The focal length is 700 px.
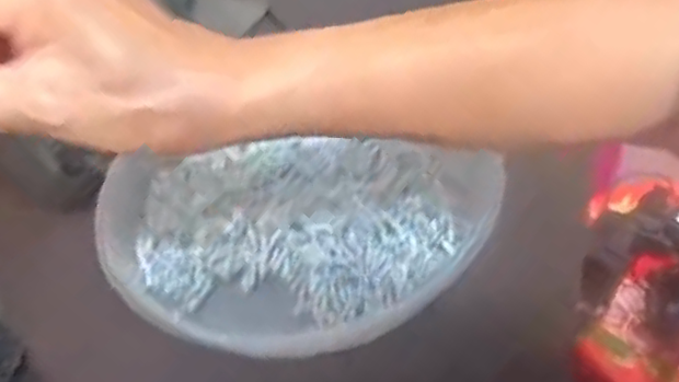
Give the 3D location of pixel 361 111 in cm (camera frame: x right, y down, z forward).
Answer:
(0.9, -3.1, 27.5)

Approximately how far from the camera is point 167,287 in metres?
0.417

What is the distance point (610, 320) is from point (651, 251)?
0.304ft

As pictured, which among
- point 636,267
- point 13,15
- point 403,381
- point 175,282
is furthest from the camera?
point 636,267

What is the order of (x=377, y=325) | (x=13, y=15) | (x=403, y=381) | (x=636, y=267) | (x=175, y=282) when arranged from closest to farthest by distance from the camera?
(x=13, y=15), (x=377, y=325), (x=175, y=282), (x=403, y=381), (x=636, y=267)

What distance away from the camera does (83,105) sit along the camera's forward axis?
0.241 meters

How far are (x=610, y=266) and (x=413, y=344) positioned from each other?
0.799 feet

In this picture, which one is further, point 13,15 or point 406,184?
point 406,184

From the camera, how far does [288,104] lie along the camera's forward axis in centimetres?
26.7

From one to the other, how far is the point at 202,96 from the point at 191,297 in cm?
18.7

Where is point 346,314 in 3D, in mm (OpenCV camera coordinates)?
(4, 68, 386)

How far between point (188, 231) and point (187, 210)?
16mm

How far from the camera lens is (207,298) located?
411mm

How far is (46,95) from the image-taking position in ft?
0.786

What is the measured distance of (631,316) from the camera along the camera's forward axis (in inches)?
28.43

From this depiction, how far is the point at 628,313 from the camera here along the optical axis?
0.726 m

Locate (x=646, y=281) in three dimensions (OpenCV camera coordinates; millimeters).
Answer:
(332, 99, 735)

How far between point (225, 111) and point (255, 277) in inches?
6.94

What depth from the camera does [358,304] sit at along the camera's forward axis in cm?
38.9

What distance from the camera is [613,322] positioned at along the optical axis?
28.44 inches

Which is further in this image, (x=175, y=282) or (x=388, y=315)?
(x=175, y=282)

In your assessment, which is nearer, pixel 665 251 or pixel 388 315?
pixel 388 315
